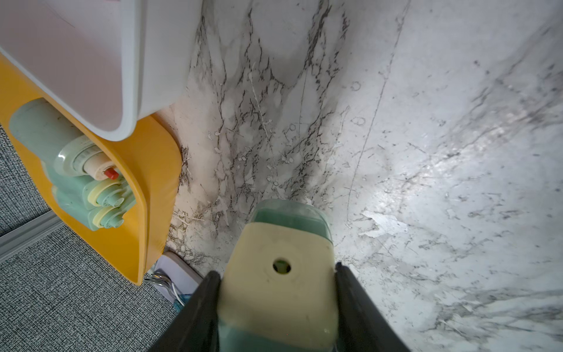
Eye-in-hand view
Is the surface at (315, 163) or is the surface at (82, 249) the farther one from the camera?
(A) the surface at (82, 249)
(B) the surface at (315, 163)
A
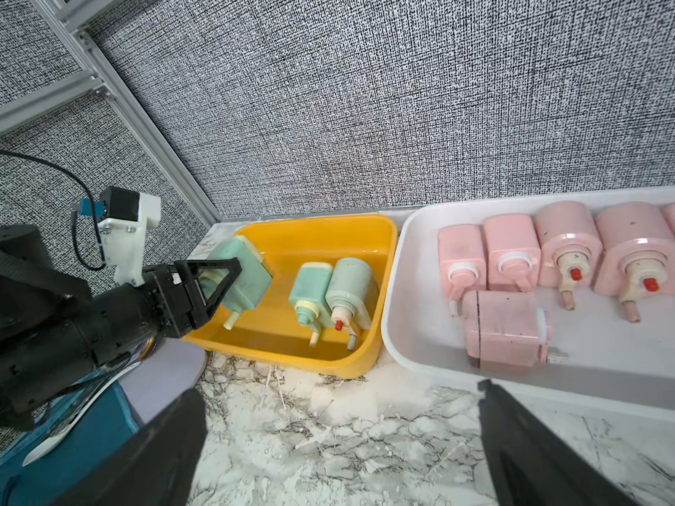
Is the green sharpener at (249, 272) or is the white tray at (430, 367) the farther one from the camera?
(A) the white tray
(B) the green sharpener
B
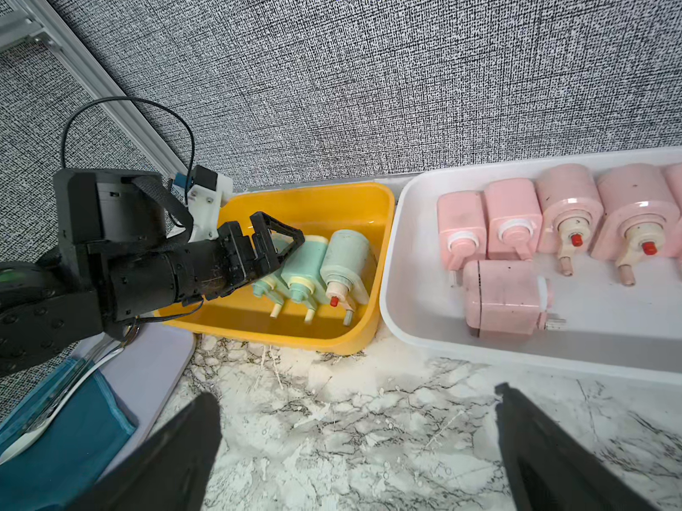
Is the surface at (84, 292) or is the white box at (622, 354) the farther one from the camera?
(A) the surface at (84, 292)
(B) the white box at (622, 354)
B
